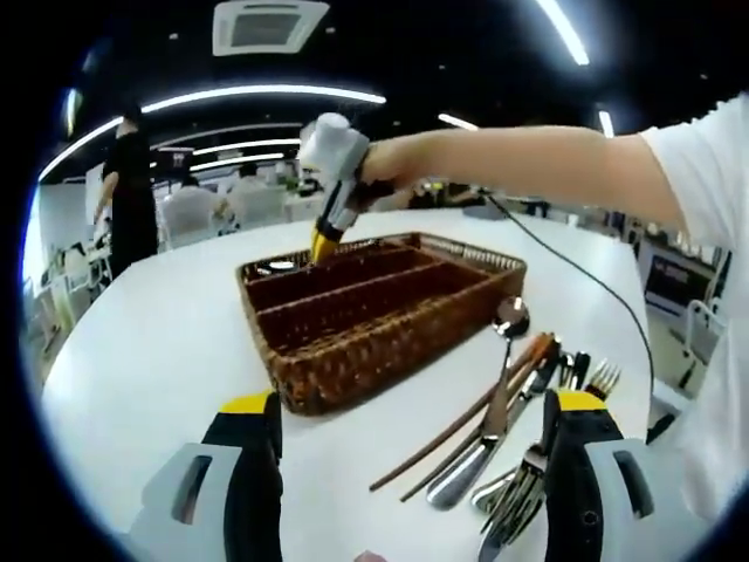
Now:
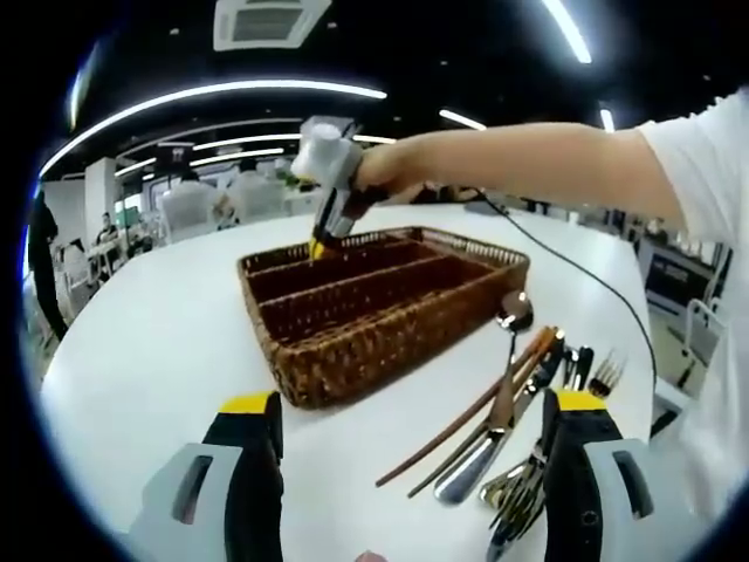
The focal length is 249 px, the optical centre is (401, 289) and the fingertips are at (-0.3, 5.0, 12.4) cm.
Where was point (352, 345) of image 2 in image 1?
[347, 354]
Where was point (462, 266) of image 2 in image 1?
[459, 273]
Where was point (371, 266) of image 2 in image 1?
[368, 274]
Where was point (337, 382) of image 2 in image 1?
[333, 389]
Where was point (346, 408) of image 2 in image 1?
[342, 414]
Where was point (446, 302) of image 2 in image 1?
[441, 310]
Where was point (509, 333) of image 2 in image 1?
[505, 339]
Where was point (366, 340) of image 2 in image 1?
[361, 348]
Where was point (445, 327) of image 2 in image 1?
[439, 335]
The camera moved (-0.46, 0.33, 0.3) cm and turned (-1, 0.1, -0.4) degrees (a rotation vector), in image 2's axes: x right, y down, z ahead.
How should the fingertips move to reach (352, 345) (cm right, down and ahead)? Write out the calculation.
Same point in image 1: (347, 354)
Lens distortion: small
With the camera's turn undone = (347, 354) rotated by (1, -0.1, 0.4) degrees = (346, 349)
Shift in x = 346 - 352 = -6 px, too small to triangulate
Estimated depth: about 15.1 cm
Right of the camera: about -3.1 cm
Down from the camera: about 3.6 cm
Offset = (right, down, depth) - fingertips = (-3.1, 3.6, 15.1) - (-0.3, 5.0, 12.4) = (-2.8, -1.4, 2.7) cm
Is that point where the fingertips would close? no
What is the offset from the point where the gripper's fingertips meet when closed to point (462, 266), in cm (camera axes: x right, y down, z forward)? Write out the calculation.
Same point in image 1: (459, 273)
Lens distortion: small
With the camera's turn undone = (459, 273) rotated by (1, -0.1, 0.4) degrees = (459, 269)
Shift in x = 459 - 462 = -3 px, too small to triangulate
Estimated depth: about 31.2 cm
Right of the camera: about 7.8 cm
Down from the camera: about -2.9 cm
Offset = (right, down, depth) - fingertips = (7.8, -2.9, 31.2) - (-0.3, 5.0, 12.4) = (8.1, -7.9, 18.8) cm
Is that point where the fingertips would close? no
